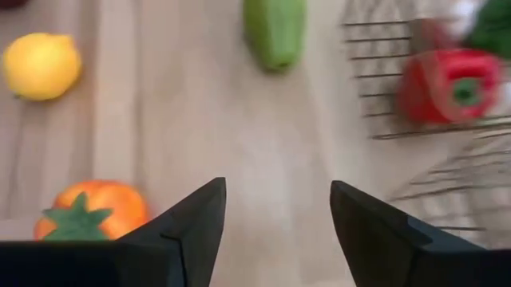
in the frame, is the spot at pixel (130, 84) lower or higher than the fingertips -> Higher.
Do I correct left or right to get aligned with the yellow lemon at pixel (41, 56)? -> Left.
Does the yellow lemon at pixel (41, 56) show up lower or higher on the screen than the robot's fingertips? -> Higher.
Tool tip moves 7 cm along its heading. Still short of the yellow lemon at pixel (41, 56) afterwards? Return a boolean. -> True
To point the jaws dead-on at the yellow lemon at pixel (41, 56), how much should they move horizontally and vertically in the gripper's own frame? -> Left: 20.7 cm, up: 4.9 cm.
